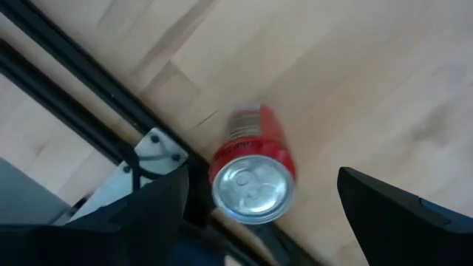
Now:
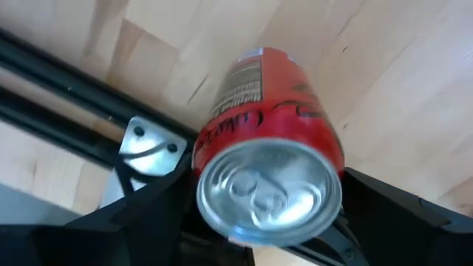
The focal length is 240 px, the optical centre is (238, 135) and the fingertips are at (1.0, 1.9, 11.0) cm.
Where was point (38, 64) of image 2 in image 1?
[94, 72]
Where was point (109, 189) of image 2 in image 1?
[111, 179]
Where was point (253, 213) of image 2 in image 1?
[242, 199]
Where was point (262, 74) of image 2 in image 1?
[260, 122]
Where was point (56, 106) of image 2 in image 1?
[90, 104]
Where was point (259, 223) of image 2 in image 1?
[244, 207]
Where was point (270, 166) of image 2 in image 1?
[258, 172]
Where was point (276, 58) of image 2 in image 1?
[267, 113]
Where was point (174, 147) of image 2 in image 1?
[177, 157]
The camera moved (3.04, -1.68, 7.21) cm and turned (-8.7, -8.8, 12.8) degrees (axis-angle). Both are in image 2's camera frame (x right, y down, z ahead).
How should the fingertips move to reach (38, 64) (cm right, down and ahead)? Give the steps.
Same point in image 1: (94, 72)
Lens distortion: small
Corrected for the turn = (94, 72) rotated by (8.7, 8.8, -12.8) degrees = (122, 67)
Shift in x = 122 - 38 = 84 px
Pixels from centre = 122 - 238 = -116 px
Depth = (focal length * move right - pixels from centre * move ahead) / shift = (240 * 3.04 - (-116) * 7.21) / 84 = (729.6 - (-836.36)) / 84 = 1565.96 / 84 = 18.6 cm
Right of the camera ≈ -15.8 cm
Down from the camera ≈ -5.6 cm
From the fingertips = (right, down, depth) - fingertips = (-15.8, -5.6, 18.6) - (1.0, 1.9, 11.0) = (-16.8, -7.5, 7.6) cm
Between the fingers? no
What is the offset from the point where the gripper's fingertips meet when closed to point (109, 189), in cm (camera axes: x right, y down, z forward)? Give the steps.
Same point in image 1: (111, 179)
Lens distortion: small
Corrected for the turn = (111, 179) rotated by (8.7, 8.8, -12.8) degrees = (165, 162)
Shift in x = 165 - 109 = 56 px
Pixels from centre = 165 - 238 = -73 px
Depth = (focal length * move right - pixels from centre * move ahead) / shift = (240 * 3.04 - (-73) * 7.21) / 56 = (729.6 - (-526.33)) / 56 = 1255.93 / 56 = 22.4 cm
Right of the camera = (x - centre x) * depth / focal length = (109 - 238) * 22.4 / 240 = -12.0 cm
Down from the camera = (y - centre y) * depth / focal length = (189 - 135) * 22.4 / 240 = 5.0 cm
From the fingertips = (right, down, depth) - fingertips = (-12.0, 5.0, 22.4) - (1.0, 1.9, 11.0) = (-13.0, 3.1, 11.4) cm
Between the fingers? no
